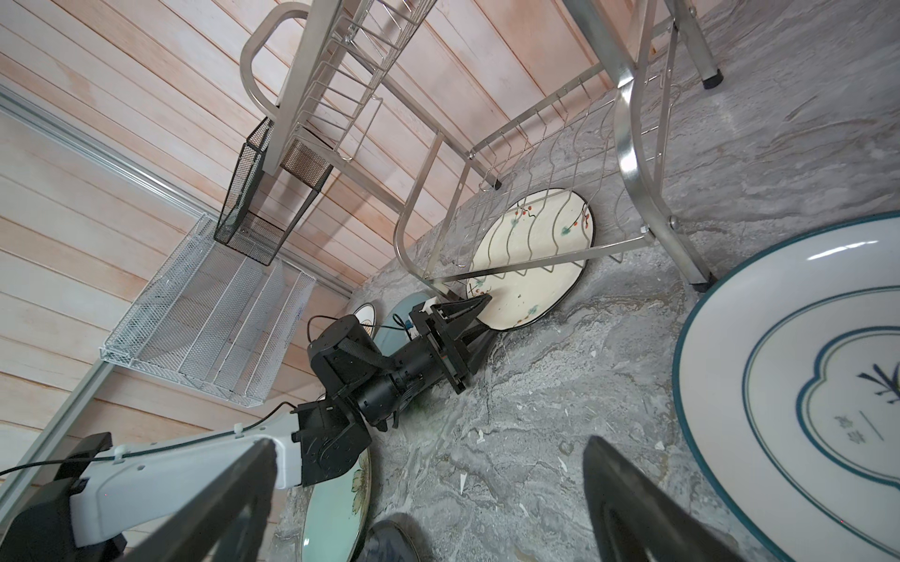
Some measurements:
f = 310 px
How far must the jaws travel forward to reach the level of the white plate at [789, 403]?
(A) 32 cm (B) 15 cm (C) 7 cm
Answer: (C)
Is the white plate at [789, 403] on the left or right of the gripper as seen in the photo?
(A) right (B) left
Answer: (A)
